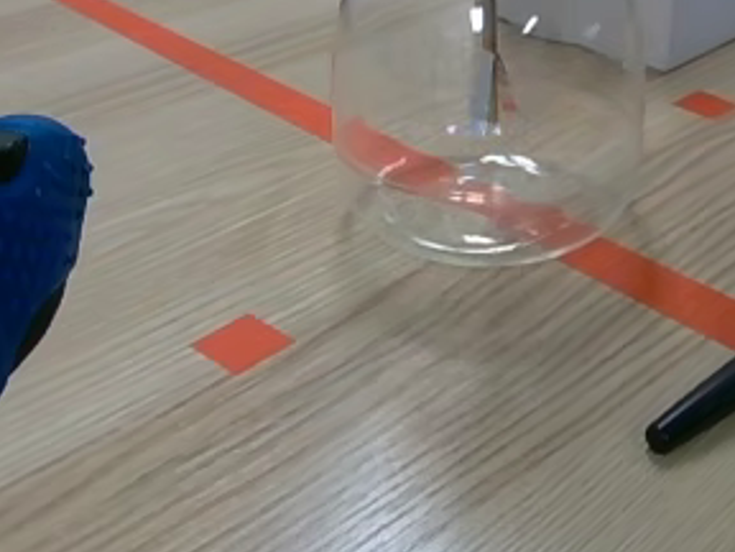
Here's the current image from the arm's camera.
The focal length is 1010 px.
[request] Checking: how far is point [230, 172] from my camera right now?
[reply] 35.5 centimeters
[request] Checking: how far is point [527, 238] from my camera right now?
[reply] 28.3 centimeters
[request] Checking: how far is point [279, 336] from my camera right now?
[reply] 27.5 centimeters
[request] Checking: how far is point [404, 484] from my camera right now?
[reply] 22.8 centimeters
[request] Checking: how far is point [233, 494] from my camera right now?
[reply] 22.9 centimeters
